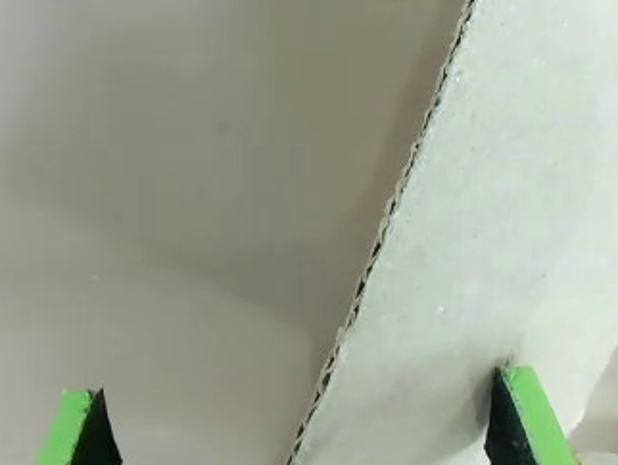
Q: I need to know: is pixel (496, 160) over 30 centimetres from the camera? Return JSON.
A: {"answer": false}
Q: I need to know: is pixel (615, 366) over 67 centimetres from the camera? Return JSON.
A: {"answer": false}
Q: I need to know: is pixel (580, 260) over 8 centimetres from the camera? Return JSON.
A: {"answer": true}
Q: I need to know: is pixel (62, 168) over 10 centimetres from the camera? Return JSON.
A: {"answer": true}
